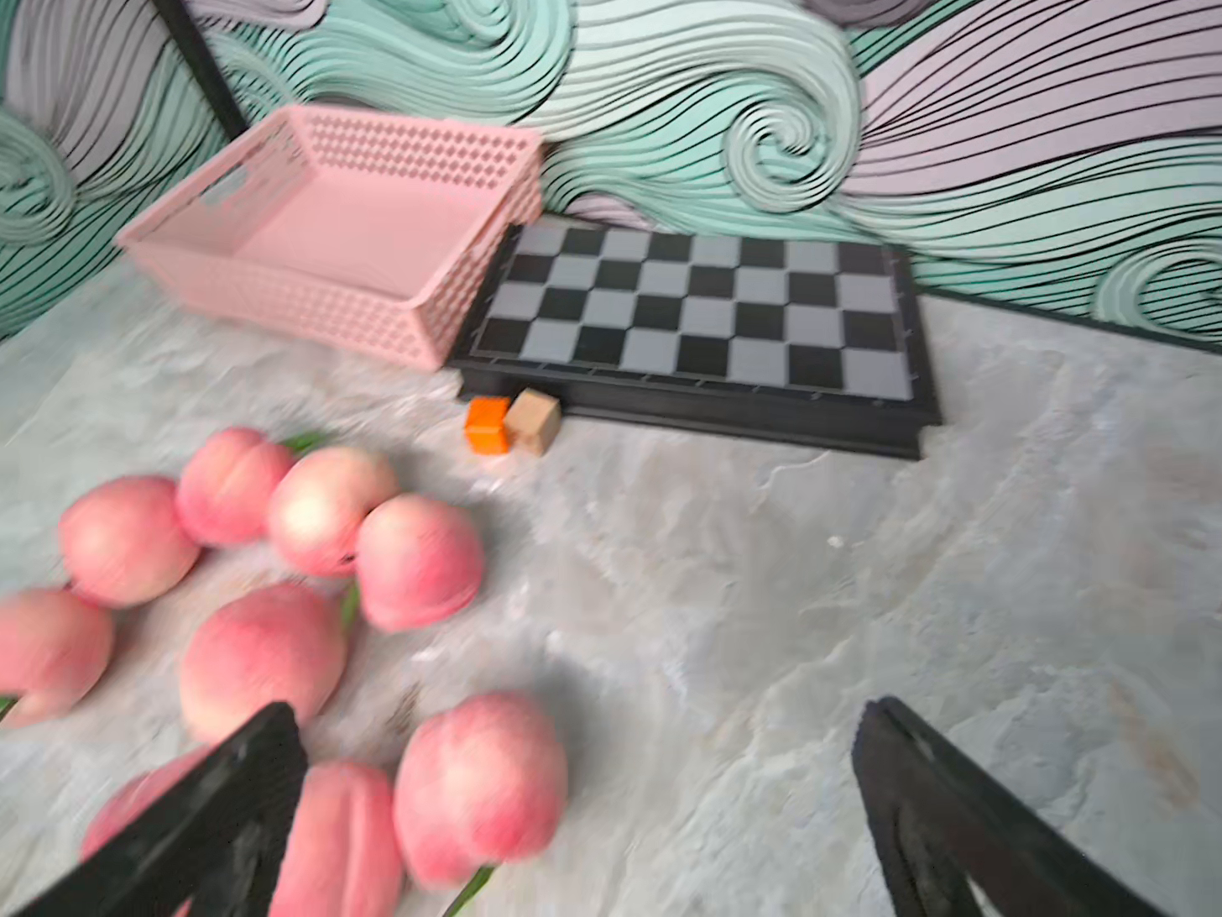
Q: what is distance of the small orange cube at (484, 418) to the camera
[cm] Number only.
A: 42
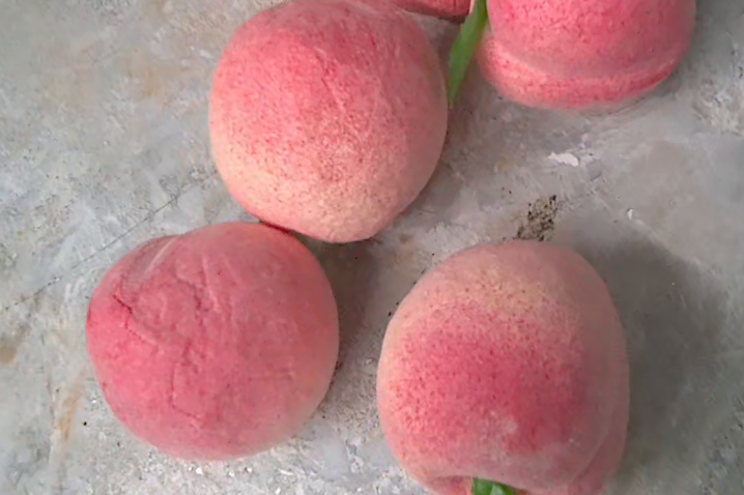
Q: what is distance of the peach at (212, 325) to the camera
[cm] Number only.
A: 19
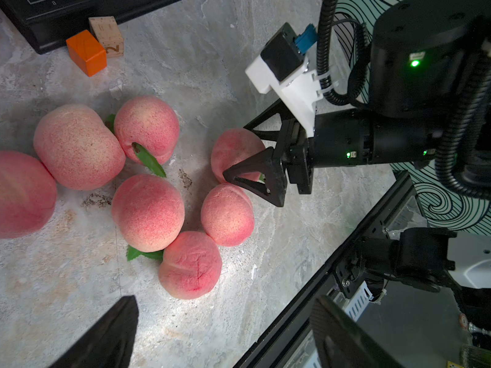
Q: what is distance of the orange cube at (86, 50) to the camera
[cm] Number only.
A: 25
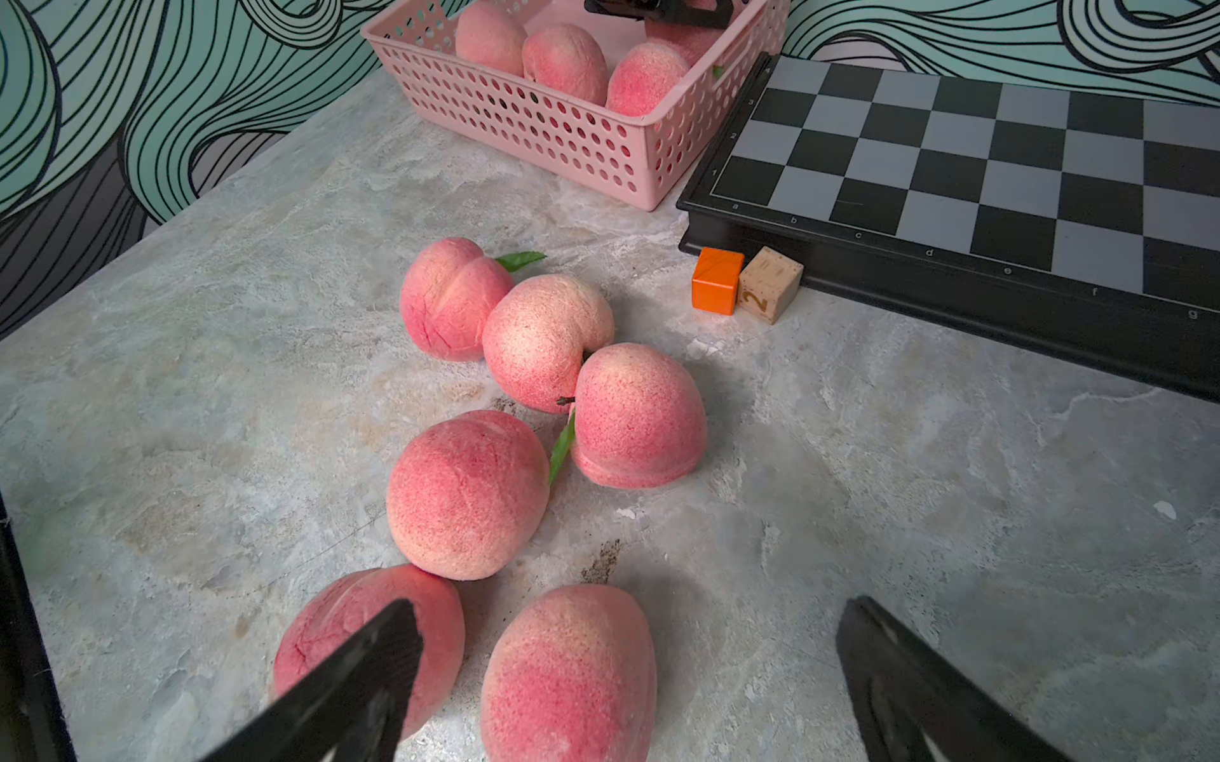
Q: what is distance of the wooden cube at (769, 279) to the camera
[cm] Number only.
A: 27
